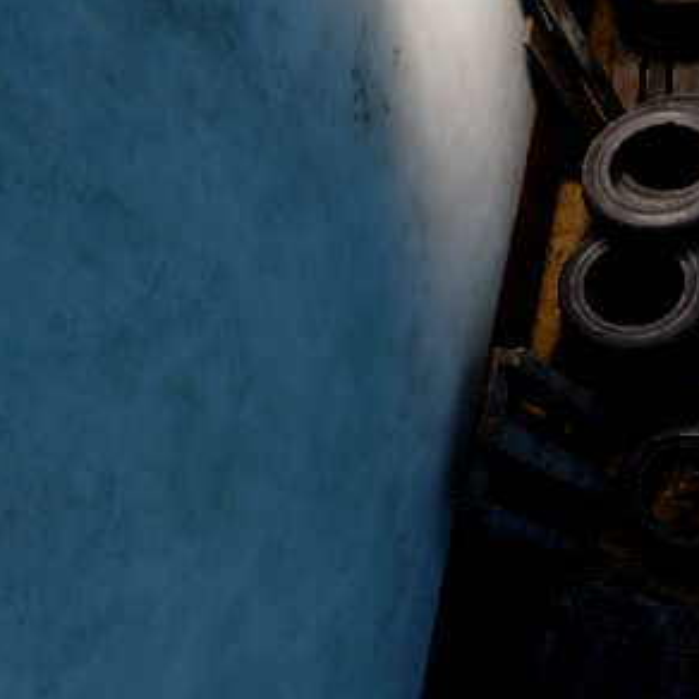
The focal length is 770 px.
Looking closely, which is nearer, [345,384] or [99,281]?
[99,281]

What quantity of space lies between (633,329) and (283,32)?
246 centimetres

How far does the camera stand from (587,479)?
13.0 feet

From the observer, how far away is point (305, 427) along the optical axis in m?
2.19

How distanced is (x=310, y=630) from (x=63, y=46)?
1.81 metres

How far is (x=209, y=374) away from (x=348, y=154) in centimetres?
88

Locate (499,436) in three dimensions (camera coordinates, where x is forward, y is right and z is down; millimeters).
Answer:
(3382, 615, 377)

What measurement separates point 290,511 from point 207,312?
73cm

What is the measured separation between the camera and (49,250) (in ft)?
4.16

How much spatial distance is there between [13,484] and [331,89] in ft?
4.58

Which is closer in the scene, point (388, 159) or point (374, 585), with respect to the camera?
point (388, 159)

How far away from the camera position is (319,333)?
2.22m

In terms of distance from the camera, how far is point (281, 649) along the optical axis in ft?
7.22

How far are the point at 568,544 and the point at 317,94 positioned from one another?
8.66 feet

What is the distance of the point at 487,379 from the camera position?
3895 mm

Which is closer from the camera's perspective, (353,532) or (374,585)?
(353,532)

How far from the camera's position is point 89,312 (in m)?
1.37

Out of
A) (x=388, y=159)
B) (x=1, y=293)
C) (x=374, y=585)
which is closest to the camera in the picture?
(x=1, y=293)

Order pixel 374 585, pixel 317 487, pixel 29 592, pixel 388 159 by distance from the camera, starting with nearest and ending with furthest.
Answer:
pixel 29 592 → pixel 317 487 → pixel 388 159 → pixel 374 585

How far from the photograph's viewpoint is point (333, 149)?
218 centimetres

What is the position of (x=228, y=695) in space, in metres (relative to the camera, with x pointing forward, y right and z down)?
(1.96, -0.32, 0.90)

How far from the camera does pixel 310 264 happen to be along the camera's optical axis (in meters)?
2.12

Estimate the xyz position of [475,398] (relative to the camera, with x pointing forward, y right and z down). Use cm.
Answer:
(374, 57, 24)
